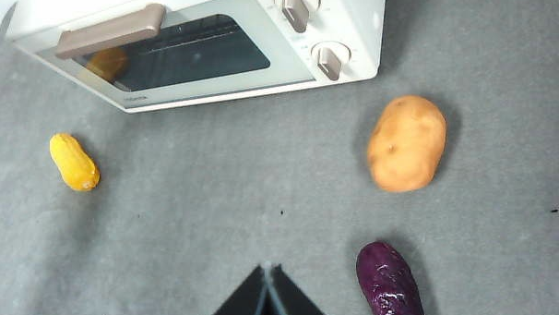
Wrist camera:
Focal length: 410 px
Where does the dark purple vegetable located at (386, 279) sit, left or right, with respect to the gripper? right
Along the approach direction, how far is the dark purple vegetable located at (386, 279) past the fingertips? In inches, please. 7.1 in
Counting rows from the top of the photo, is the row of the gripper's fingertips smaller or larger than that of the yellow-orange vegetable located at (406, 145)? larger
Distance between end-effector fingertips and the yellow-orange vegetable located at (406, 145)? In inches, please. 10.3 in
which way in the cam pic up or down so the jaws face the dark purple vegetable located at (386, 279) down
